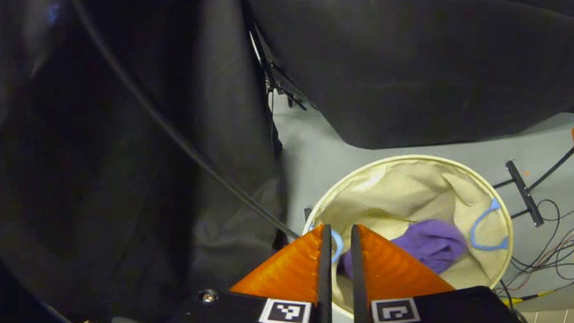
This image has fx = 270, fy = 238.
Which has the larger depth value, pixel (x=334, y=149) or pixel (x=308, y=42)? Pixel (x=334, y=149)
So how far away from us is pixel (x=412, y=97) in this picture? ~607 millimeters
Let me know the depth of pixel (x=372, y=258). ~122 millimeters
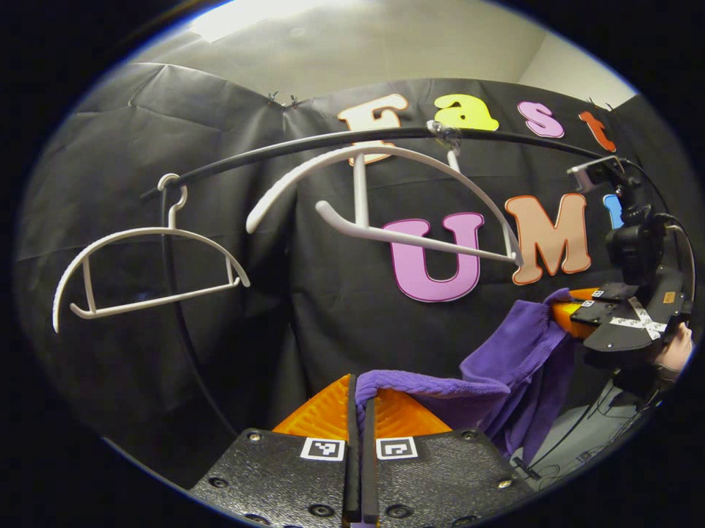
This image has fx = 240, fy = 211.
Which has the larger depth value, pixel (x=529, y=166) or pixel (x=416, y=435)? Pixel (x=529, y=166)
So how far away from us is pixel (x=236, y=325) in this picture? ~501 millimeters
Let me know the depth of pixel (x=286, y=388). ~589 millimeters
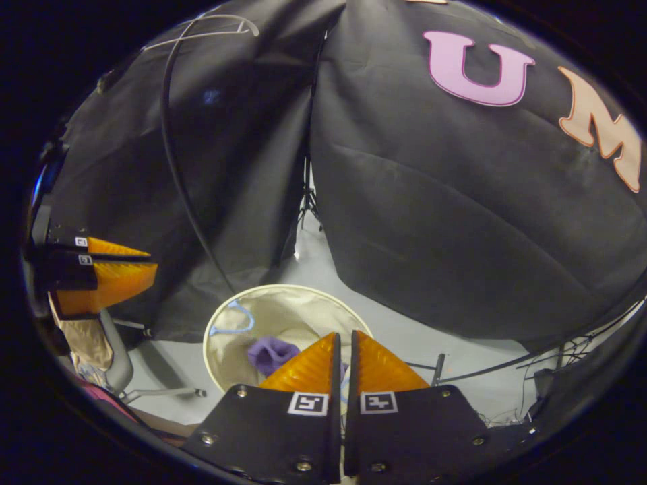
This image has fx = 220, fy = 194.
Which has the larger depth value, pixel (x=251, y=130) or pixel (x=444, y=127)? Pixel (x=251, y=130)
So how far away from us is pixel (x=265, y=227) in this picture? ~743 millimeters
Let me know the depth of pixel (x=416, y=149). ~473 millimeters
